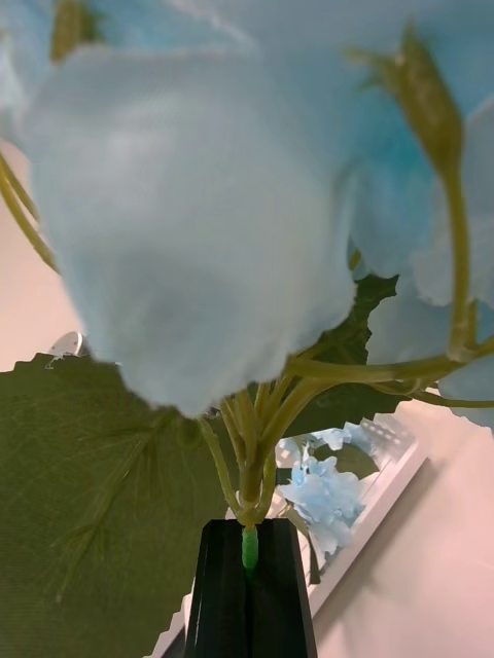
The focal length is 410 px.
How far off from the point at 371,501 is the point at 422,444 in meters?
0.095

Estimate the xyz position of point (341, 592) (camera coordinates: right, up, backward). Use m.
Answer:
(0.123, -0.326, -0.497)

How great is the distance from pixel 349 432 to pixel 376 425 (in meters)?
0.043

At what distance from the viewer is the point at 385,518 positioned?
518 millimetres

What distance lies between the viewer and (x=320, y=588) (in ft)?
1.574

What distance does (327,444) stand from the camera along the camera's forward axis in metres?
0.602

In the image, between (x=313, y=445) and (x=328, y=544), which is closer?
(x=328, y=544)

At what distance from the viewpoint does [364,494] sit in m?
0.572

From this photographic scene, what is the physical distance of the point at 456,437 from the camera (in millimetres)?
509

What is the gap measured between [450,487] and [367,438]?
160mm

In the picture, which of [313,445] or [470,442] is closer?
[470,442]

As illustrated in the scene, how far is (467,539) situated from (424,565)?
0.057m

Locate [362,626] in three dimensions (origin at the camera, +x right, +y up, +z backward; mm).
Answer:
(133, -327, -440)

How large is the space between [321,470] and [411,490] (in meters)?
0.123

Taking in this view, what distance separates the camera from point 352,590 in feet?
1.594

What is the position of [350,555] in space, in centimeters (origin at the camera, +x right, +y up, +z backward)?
(13.1, -27.3, -48.5)

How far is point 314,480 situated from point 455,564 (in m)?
0.160

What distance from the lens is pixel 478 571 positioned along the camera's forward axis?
375 millimetres

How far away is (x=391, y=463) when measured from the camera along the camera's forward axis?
56.8 centimetres

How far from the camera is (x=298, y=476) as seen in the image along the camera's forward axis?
1.597 feet
